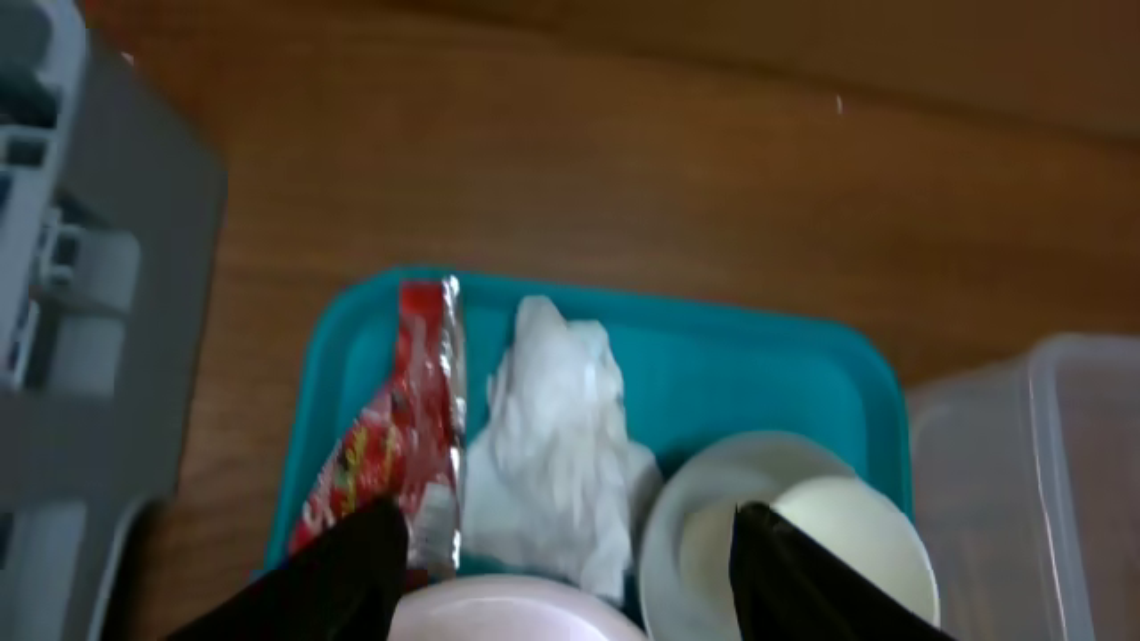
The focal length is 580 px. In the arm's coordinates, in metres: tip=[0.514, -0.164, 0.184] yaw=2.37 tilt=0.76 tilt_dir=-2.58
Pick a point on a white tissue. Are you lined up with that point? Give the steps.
White tissue: at (563, 479)
Spot straight below the gripper: (484, 499)
Offset right in the image ≈ 0.032 m
Offset up in the image ≈ 0.009 m
Image right, in the arm's axes = (cos(yaw), sin(yaw)) = (cos(2.37), sin(2.37)) = (-0.717, 0.697)
Image up, in the arm's axes = (-sin(yaw), cos(yaw)) = (-0.697, -0.717)
Move = offset right * image right + offset up * image up = 0.032 * (-0.717, 0.697) + 0.009 * (-0.697, -0.717) = (-0.029, 0.016) m
Goal = tip + move = (0.514, -0.164) + (-0.029, 0.016) = (0.485, -0.148) m
Length of the move = sqrt((-0.029)^2 + 0.016^2) = 0.033 m
Lined up (within 0.02 m)? 0.033 >= 0.02, so no
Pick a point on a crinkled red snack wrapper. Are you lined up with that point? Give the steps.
Crinkled red snack wrapper: at (398, 454)
Spot straight below the gripper: (484, 499)
Offset right in the image ≈ -0.039 m
Offset up in the image ≈ 0.019 m
Image right, in the arm's axes = (cos(yaw), sin(yaw)) = (cos(2.37), sin(2.37)) = (-0.717, 0.697)
Image up, in the arm's axes = (-sin(yaw), cos(yaw)) = (-0.697, -0.717)
Move = offset right * image right + offset up * image up = -0.039 * (-0.717, 0.697) + 0.019 * (-0.697, -0.717) = (0.015, -0.041) m
Goal = tip + move = (0.514, -0.164) + (0.015, -0.041) = (0.529, -0.205) m
Length of the move = sqrt(0.015^2 + (-0.041)^2) = 0.044 m
Lined up (within 0.02 m)? 0.044 >= 0.02, so no
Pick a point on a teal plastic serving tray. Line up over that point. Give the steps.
Teal plastic serving tray: at (734, 371)
Spot straight below the gripper: (484, 499)
Offset right in the image ≈ 0.129 m
Offset up in the image ≈ 0.065 m
Image right, in the arm's axes = (cos(yaw), sin(yaw)) = (cos(2.37), sin(2.37)) = (-0.717, 0.697)
Image up, in the arm's axes = (-sin(yaw), cos(yaw)) = (-0.697, -0.717)
Move = offset right * image right + offset up * image up = 0.129 * (-0.717, 0.697) + 0.065 * (-0.697, -0.717) = (-0.138, 0.043) m
Goal = tip + move = (0.514, -0.164) + (-0.138, 0.043) = (0.376, -0.121) m
Length of the move = sqrt((-0.138)^2 + 0.043^2) = 0.145 m
Lined up already (within 0.02 m)? 0.145 >= 0.02, so no
